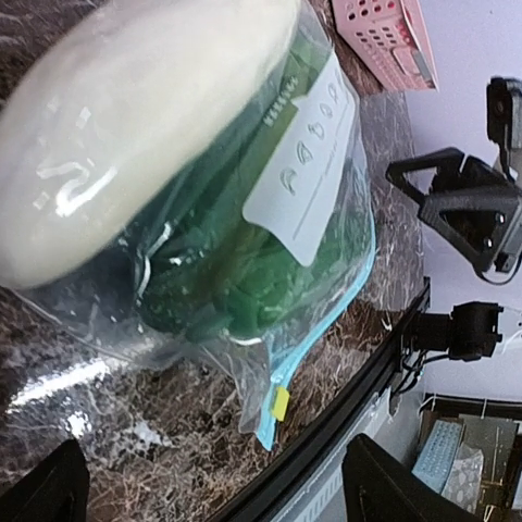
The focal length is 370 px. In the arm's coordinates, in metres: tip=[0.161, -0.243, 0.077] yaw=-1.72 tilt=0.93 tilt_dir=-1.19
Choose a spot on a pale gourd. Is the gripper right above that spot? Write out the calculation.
Pale gourd: at (136, 91)
Where the gripper would land: (87, 399)
Error right in the picture ≈ -0.021 m, after correcting for the viewing angle (in raw pixels, the point is right of the landing spot)
Error up in the picture ≈ 0.094 m
Picture right, in the arm's axes = (cos(yaw), sin(yaw)) = (cos(-1.72), sin(-1.72)) = (-0.149, -0.989)
Picture up, in the arm's axes = (-sin(yaw), cos(yaw)) = (0.989, -0.149)
Move = error right · picture right + error up · picture up = -0.021 · (-0.149, -0.989) + 0.094 · (0.989, -0.149) = (0.096, 0.007) m
New position = tip + move = (0.161, -0.243) + (0.096, 0.007) = (0.257, -0.236) m
Length of the move = √(0.096² + 0.007²) = 0.096 m
Lined up (within 0.02 m)? 0.096 ≥ 0.02, so no
